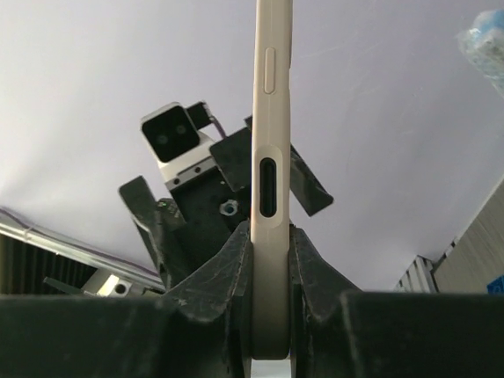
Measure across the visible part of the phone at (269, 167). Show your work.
True span ≈ 1.2 cm
Endpoints: (252, 167), (290, 167)
Apparent span = 290 − 252 = 38 px
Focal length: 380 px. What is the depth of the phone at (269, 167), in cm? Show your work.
Distance from the camera = focal length × true span ÷ apparent span = 380 × 1.2 ÷ 38 = 12.0 cm
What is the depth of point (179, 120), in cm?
33.3
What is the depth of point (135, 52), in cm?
65.5
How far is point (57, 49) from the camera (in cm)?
66.6
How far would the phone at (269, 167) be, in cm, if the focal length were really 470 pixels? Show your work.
Distance from the camera = focal length × true span ÷ apparent span = 470 × 1.2 ÷ 38 = 14.8 cm
